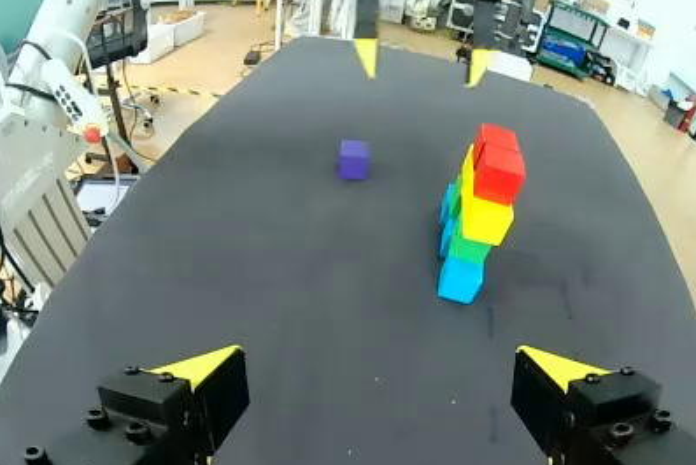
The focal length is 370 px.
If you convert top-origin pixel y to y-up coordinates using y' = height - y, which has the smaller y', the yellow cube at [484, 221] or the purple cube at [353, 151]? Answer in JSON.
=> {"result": "the yellow cube"}
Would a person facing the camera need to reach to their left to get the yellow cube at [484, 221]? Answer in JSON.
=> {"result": "yes"}
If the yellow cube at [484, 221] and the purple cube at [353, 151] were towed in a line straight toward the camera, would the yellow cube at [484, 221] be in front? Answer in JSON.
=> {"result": "yes"}
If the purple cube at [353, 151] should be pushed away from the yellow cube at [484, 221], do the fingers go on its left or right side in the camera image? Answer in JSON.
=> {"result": "right"}
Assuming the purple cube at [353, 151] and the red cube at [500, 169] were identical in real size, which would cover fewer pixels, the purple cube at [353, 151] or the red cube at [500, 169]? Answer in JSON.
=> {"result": "the purple cube"}
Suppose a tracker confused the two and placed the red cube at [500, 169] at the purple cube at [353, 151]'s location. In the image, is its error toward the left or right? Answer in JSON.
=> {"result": "left"}
